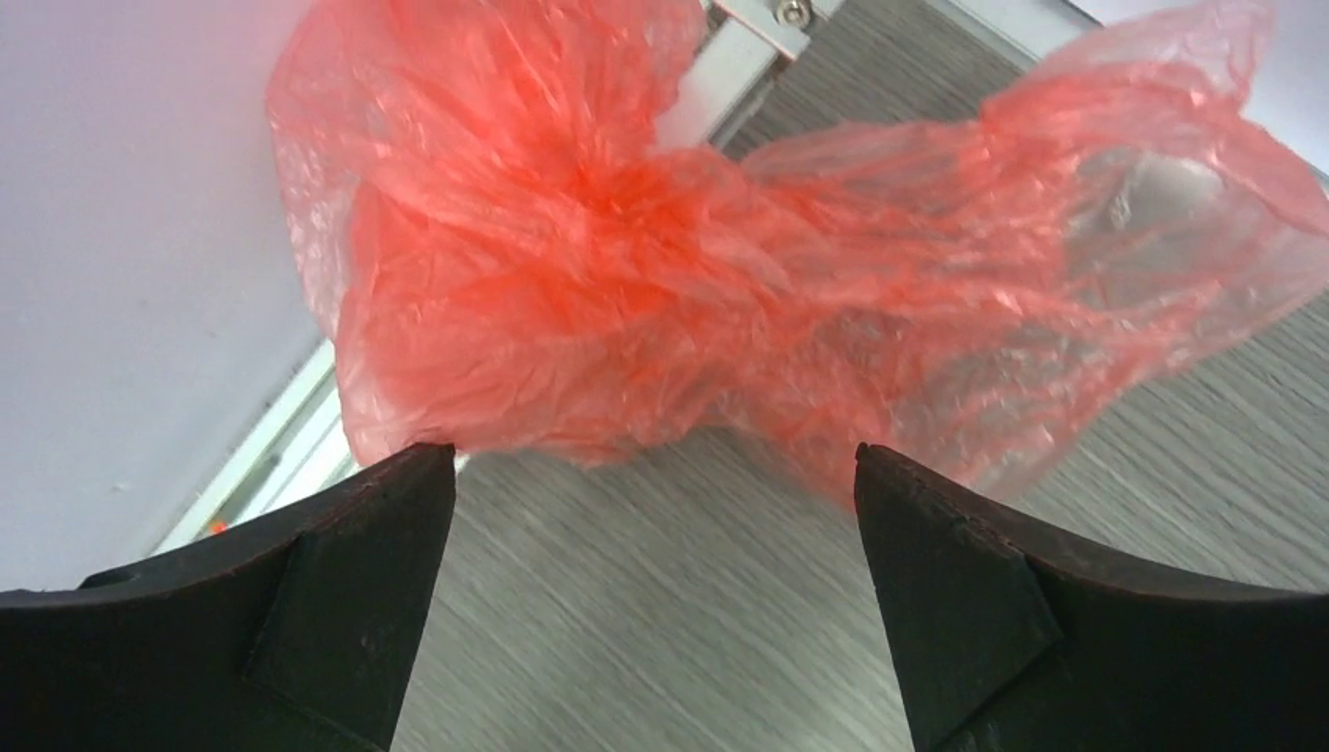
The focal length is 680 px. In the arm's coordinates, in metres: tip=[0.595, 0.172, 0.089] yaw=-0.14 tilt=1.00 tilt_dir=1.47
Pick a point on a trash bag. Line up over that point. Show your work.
Trash bag: pixel (911, 285)
Spot straight below the gripper: (667, 462)
Offset right in the image: about 0.067 m
Offset up in the image: about 0.048 m
Image right, in the arm's axes = (cos(yaw), sin(yaw)) = (cos(-0.14), sin(-0.14)) = (0.990, -0.140)
Image up, in the arm's axes = (-sin(yaw), cos(yaw)) = (0.140, 0.990)
Move = offset right * image right + offset up * image up = 0.067 * (0.990, -0.140) + 0.048 * (0.140, 0.990) = (0.073, 0.038) m
Target = tip + move = (0.595, 0.172) + (0.073, 0.038) = (0.668, 0.210) m
Distance to move = sqrt(0.073^2 + 0.038^2) = 0.082 m
Lined up to begin with (within 0.02 m)? 0.082 >= 0.02, so no
